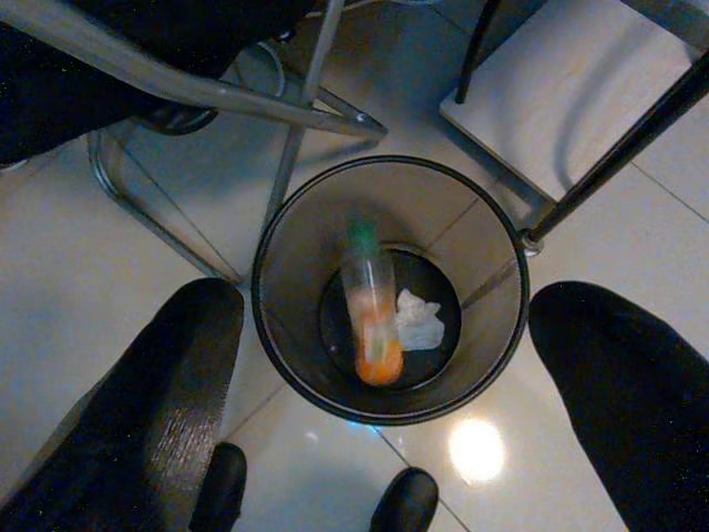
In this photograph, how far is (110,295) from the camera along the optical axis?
0.647m

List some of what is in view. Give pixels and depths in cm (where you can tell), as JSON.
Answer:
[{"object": "black mesh waste bin", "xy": [291, 256]}, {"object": "blurred clear bottle", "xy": [369, 313]}, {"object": "crumpled white tissue", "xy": [419, 320], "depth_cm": 59.8}]

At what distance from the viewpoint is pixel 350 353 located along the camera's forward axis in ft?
1.878

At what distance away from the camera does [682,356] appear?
0.068 m

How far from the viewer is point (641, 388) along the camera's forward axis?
6.8 cm

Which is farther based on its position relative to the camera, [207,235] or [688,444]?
[207,235]

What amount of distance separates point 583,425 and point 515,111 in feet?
2.040

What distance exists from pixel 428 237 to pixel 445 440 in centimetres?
27.3

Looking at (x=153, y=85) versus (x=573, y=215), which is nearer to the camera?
(x=153, y=85)

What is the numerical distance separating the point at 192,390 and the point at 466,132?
2.067 ft

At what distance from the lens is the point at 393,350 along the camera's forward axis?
0.538m

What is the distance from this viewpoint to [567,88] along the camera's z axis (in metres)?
0.628

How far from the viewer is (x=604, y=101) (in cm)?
61.6

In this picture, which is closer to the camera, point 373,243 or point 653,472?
point 653,472

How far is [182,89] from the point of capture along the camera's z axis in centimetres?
25.9

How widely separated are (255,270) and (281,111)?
136 millimetres

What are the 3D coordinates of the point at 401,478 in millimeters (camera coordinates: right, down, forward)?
(61, 284, 585)

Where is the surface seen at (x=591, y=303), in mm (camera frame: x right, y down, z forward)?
(44, 8, 84)
